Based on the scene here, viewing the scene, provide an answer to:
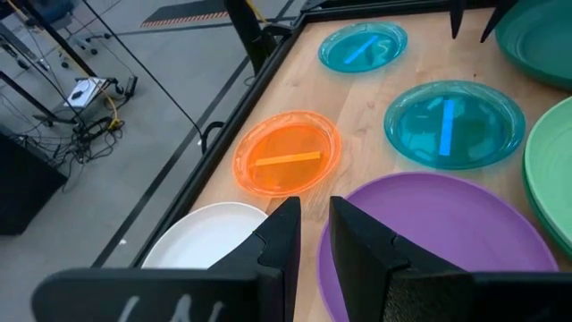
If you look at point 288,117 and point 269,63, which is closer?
point 288,117

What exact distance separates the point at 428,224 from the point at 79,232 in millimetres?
2081

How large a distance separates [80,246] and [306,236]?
188.6 centimetres

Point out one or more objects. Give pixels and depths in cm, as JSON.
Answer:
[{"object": "purple plate", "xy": [447, 224], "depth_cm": 29.2}, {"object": "white plate", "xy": [201, 236], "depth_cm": 36.8}]

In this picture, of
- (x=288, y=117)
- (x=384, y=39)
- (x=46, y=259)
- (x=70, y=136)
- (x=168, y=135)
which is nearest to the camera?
(x=288, y=117)

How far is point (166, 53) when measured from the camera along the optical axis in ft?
10.019

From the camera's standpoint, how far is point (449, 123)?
1.213 ft

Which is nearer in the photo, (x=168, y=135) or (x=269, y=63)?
(x=269, y=63)

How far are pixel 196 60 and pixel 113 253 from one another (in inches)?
74.36

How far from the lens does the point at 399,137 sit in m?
0.378

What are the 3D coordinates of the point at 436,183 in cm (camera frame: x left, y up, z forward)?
(-15.9, -2.1, 30.9)

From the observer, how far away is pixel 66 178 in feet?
7.097

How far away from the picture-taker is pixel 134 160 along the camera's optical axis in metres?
2.062

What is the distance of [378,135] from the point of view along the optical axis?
396 millimetres

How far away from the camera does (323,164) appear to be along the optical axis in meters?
0.391

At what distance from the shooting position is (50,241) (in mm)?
1797

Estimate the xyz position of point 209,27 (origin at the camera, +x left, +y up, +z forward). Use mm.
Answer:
(865, 1497, 3154)

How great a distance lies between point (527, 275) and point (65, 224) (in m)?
2.360
